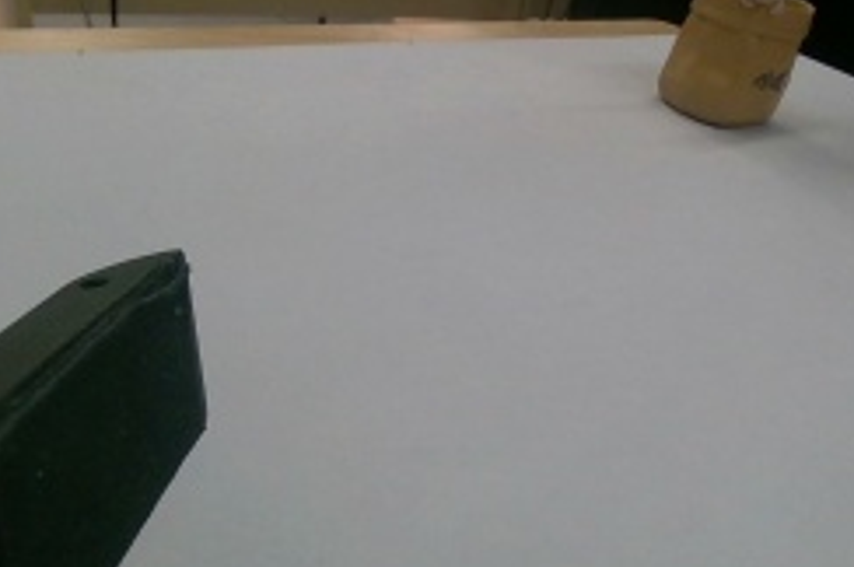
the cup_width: 2.8 in
